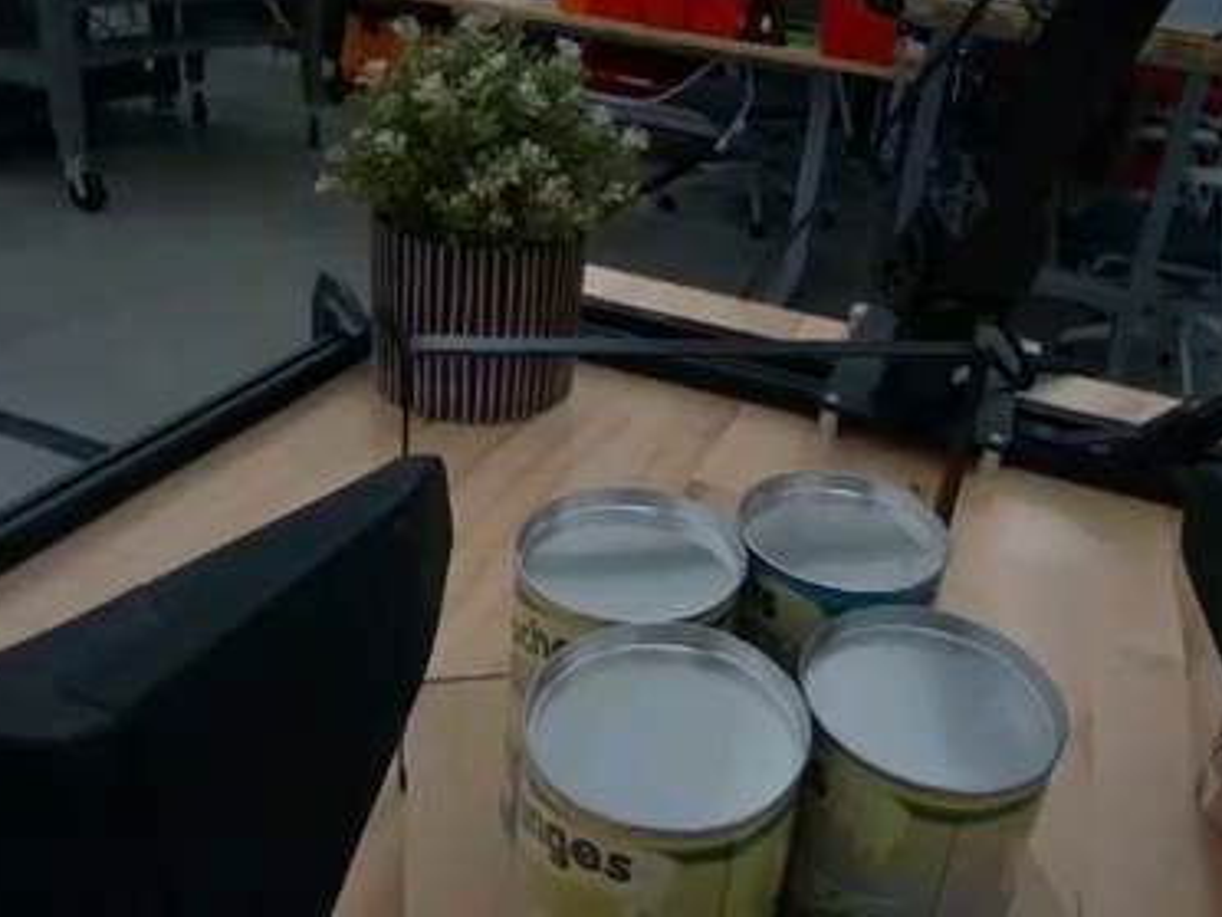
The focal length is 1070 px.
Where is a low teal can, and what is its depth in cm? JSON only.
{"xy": [842, 537], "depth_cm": 33.8}
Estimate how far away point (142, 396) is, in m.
2.350
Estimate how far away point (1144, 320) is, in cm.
287.0
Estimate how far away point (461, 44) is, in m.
0.617
